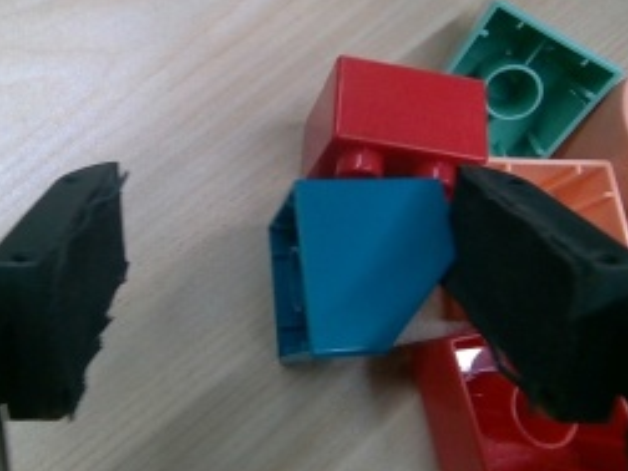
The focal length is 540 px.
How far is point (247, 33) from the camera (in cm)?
14.9
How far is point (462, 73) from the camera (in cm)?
13.3
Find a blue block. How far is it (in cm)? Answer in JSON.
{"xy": [357, 230], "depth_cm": 10.1}
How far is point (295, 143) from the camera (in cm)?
13.9
